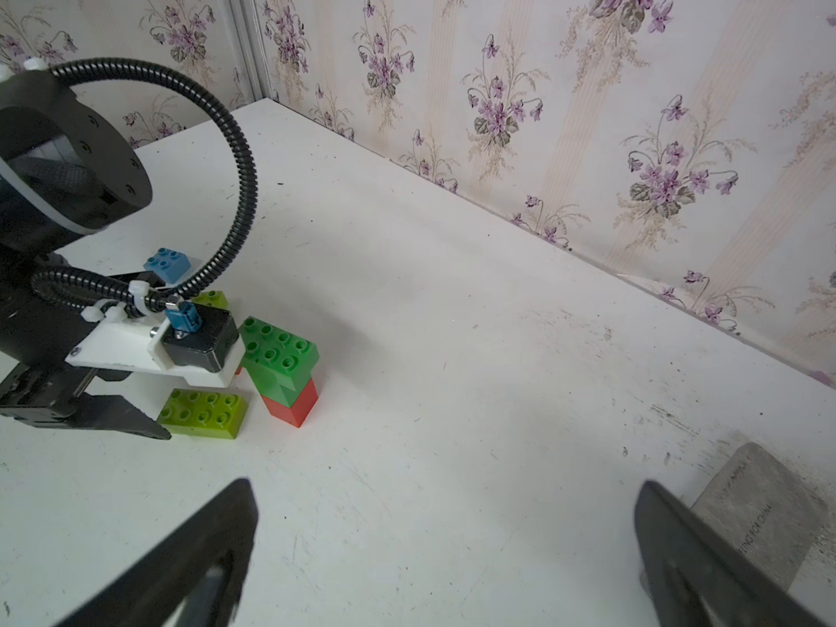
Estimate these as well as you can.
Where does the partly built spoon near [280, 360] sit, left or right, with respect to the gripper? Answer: left
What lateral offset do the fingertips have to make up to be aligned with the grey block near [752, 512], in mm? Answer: right: 251
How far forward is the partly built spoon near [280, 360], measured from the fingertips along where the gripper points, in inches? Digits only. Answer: 6.8
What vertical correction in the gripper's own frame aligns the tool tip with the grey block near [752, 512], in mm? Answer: down: 199
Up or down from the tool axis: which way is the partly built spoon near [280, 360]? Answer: down
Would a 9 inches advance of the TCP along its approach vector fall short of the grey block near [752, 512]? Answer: Nope.
